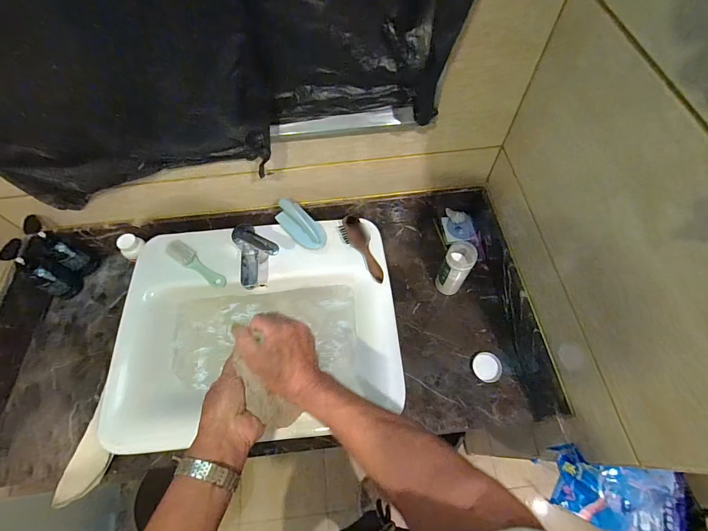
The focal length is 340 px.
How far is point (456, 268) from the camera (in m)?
0.730
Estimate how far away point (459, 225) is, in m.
0.869
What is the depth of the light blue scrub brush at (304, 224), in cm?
74.6
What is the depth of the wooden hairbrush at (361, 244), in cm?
74.4
